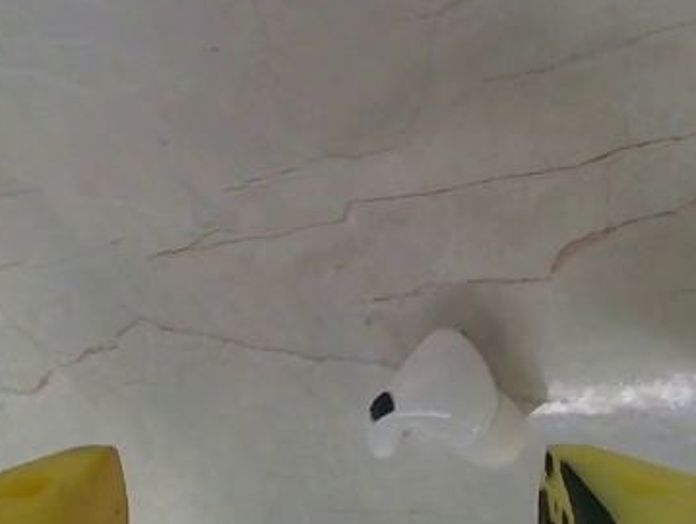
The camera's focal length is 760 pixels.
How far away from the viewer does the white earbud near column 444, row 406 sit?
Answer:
That's 11.7 cm.
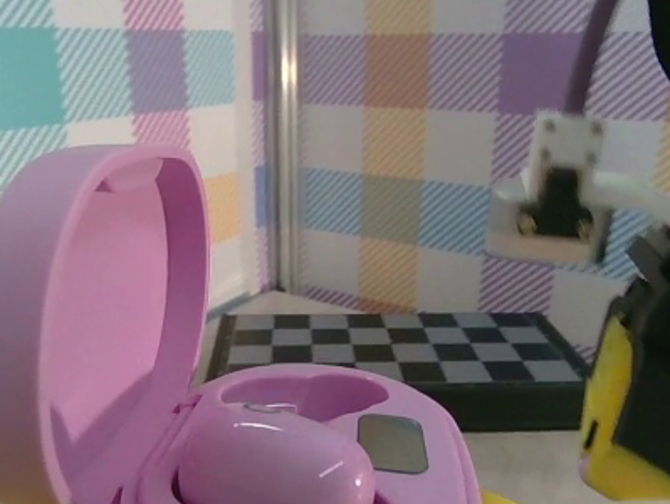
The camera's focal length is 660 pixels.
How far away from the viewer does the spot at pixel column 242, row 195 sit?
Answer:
That's 90.4 cm.
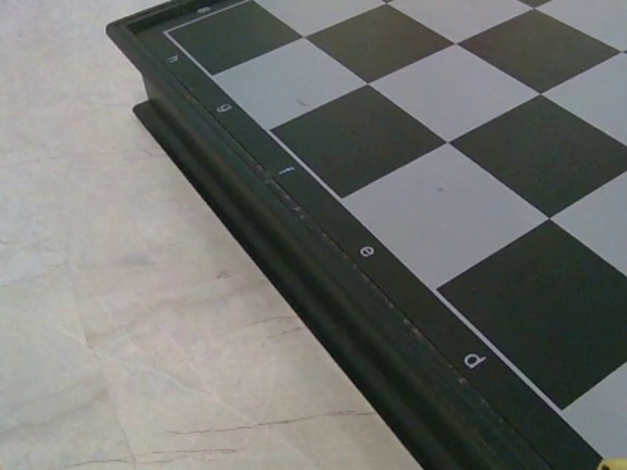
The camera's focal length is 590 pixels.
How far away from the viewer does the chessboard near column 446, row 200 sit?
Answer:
That's 16.6 cm.
